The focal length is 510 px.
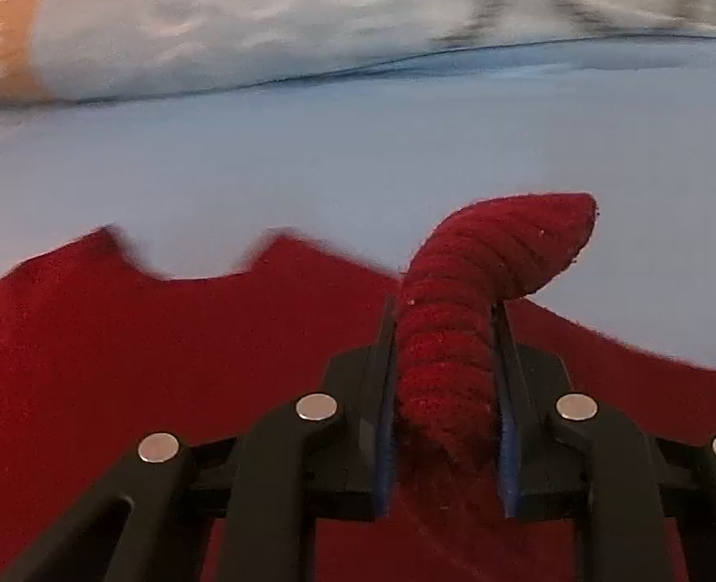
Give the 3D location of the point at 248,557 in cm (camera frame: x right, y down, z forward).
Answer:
(-1.4, 3.3, 5.6)

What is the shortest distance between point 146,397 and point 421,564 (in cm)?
17.5

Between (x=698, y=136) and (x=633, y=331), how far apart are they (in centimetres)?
19.6

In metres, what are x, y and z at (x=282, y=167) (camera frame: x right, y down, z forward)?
(-0.062, -0.096, 0.401)

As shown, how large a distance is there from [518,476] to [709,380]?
0.23 meters

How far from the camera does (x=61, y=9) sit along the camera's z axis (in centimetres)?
48.7

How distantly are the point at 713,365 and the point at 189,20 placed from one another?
0.53 meters

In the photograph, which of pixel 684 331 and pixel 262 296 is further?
pixel 262 296

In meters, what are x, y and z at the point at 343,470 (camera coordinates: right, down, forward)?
(-0.003, 0.027, 0.075)

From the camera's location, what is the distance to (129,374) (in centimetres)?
29.1

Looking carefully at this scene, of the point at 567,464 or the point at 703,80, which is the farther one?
the point at 703,80

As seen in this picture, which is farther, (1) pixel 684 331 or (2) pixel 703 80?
(2) pixel 703 80

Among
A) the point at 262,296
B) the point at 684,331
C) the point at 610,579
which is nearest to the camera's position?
the point at 610,579

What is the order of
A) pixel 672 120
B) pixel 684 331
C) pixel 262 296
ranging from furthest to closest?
pixel 672 120 > pixel 262 296 > pixel 684 331

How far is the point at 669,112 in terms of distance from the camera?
0.35 meters

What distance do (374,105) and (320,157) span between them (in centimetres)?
7.8

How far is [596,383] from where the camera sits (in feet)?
0.80

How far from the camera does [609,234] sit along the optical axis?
299 millimetres

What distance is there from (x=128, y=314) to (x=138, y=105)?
1.027 ft

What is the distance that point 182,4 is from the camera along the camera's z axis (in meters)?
0.45

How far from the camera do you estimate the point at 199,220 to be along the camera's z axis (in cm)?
37.8

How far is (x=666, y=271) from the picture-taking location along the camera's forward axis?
27.3cm

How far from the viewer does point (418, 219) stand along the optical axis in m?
0.34
